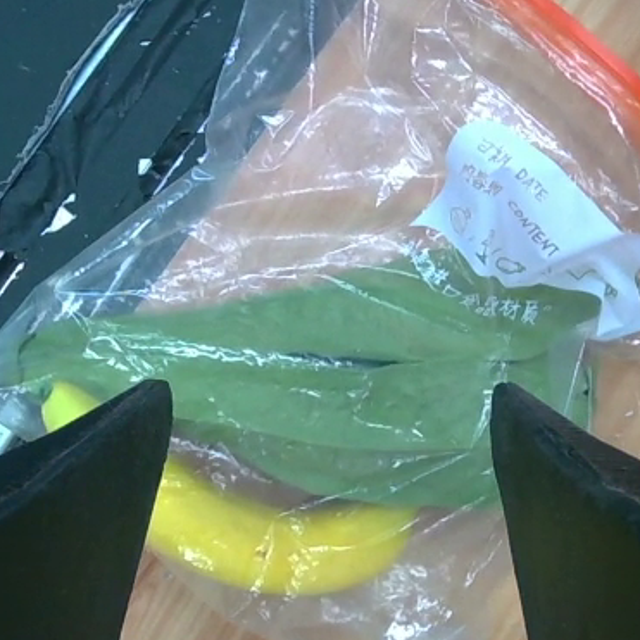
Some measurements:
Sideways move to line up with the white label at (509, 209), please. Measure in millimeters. Right: 59 mm.
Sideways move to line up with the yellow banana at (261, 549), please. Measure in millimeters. Left: 29 mm.
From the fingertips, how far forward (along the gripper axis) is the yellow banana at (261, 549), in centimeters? ~1.2 cm.
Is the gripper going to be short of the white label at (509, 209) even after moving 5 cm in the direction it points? Yes.
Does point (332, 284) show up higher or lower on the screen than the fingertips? Higher.
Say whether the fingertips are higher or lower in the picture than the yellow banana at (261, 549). Higher.
